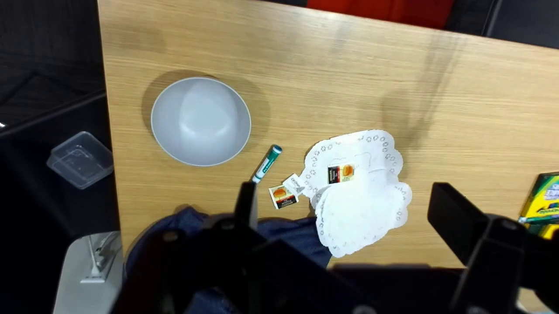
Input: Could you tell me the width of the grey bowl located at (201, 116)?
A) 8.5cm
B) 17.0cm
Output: B) 17.0cm
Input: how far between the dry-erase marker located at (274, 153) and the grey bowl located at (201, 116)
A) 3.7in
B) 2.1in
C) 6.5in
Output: C) 6.5in
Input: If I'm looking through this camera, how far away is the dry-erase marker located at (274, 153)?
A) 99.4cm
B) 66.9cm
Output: B) 66.9cm
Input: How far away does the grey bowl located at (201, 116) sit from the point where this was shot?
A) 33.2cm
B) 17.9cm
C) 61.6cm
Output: C) 61.6cm
